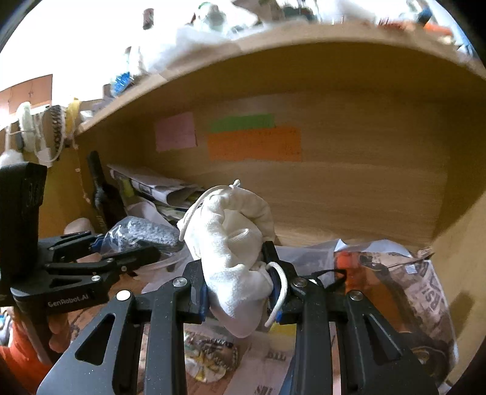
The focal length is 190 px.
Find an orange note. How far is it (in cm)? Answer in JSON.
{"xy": [279, 143], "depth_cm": 33.6}
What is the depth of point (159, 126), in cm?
44.9
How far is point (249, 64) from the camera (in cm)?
13.2
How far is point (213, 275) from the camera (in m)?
0.08
